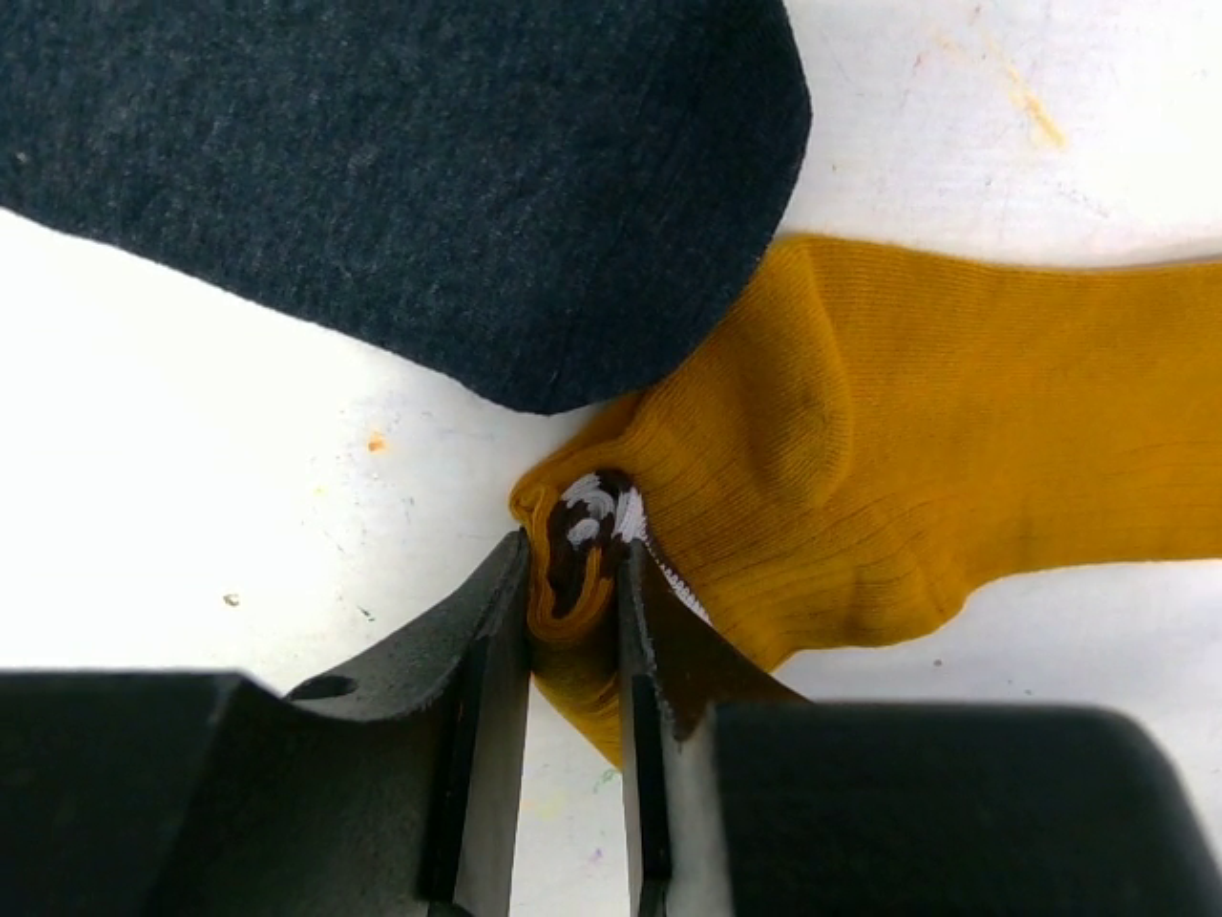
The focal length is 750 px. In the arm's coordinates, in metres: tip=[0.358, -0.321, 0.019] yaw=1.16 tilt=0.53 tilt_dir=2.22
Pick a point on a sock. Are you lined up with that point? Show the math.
Sock: pixel (905, 428)
Going straight down, the gripper lands at: (570, 534)
Error right in the image: about 0.077 m
Error up in the image: about 0.017 m
Image right, in the arm's axes = (cos(yaw), sin(yaw)) = (cos(1.16), sin(1.16)) = (0.399, 0.917)
Image up, in the arm's axes = (-sin(yaw), cos(yaw)) = (-0.917, 0.399)
Move = error right * image right + error up * image up = 0.077 * (0.399, 0.917) + 0.017 * (-0.917, 0.399) = (0.015, 0.077) m
New position = tip + move = (0.358, -0.321) + (0.015, 0.077) = (0.373, -0.244) m
Distance to move = sqrt(0.015^2 + 0.077^2) = 0.078 m
Lined up (within 0.02 m)? 0.078 >= 0.02, so no
